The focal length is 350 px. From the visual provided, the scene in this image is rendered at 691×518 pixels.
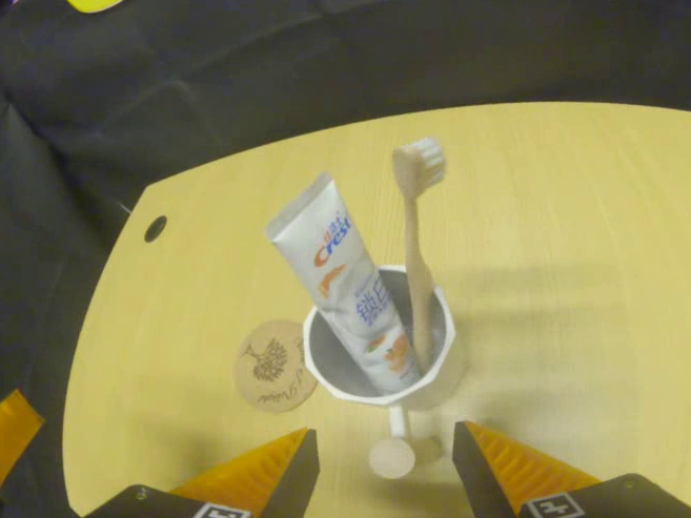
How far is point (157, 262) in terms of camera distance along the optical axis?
0.480 m

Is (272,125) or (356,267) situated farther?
(272,125)

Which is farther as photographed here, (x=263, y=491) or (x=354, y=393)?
(x=354, y=393)

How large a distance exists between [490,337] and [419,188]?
0.592ft

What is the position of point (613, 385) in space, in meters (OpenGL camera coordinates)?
(0.191, -0.094, -0.175)

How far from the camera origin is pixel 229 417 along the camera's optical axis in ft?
0.929

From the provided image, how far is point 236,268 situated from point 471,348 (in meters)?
0.277

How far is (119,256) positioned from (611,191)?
74.8cm

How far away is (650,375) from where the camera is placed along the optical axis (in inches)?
6.46

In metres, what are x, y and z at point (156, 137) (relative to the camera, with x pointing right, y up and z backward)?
(-0.419, 0.323, -0.649)

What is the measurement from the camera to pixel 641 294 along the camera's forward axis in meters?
0.201

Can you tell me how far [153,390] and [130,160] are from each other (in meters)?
0.664

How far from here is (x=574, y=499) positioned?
0.054 meters

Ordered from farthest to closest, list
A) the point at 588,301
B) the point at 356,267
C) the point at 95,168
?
1. the point at 95,168
2. the point at 588,301
3. the point at 356,267

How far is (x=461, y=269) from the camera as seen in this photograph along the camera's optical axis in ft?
0.933

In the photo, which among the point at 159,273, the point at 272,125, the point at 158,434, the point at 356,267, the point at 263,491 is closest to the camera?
the point at 263,491

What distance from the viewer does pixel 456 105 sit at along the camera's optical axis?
1.490 ft

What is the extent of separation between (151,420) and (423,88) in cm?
61.1

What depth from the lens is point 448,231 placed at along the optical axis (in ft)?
1.025

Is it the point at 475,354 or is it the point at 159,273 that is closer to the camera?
the point at 475,354

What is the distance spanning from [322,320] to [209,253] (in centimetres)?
28.9

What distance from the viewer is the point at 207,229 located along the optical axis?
46.4cm

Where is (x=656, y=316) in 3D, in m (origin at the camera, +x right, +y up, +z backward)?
(0.241, -0.040, -0.185)
